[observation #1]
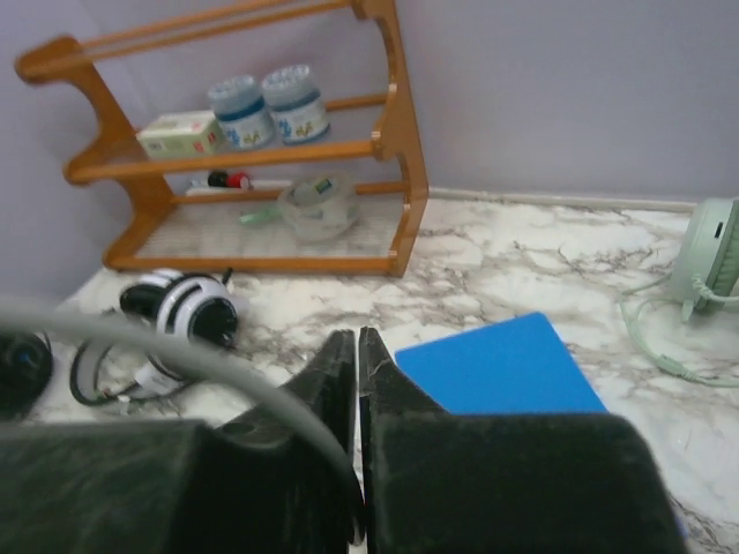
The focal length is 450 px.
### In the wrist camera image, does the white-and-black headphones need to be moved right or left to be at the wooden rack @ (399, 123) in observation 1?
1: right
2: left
1

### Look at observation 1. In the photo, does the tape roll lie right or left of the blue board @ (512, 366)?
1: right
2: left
2

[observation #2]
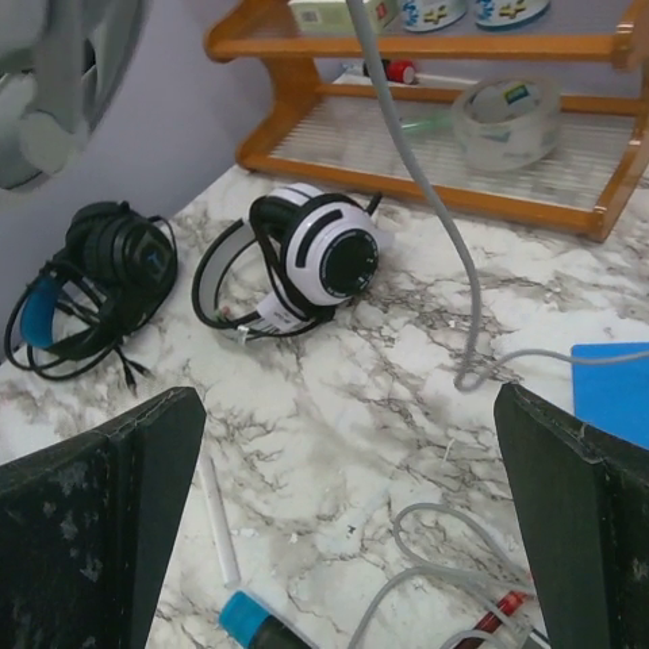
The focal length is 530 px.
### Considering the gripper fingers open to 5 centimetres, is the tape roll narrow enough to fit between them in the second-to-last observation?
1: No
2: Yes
1

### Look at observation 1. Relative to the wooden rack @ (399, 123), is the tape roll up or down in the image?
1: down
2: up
1

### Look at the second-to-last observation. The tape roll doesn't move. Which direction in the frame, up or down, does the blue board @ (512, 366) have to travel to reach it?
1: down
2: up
2

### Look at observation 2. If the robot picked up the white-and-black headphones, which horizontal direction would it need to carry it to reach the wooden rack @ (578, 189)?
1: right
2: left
1

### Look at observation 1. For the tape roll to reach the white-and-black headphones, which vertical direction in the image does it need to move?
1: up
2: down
2

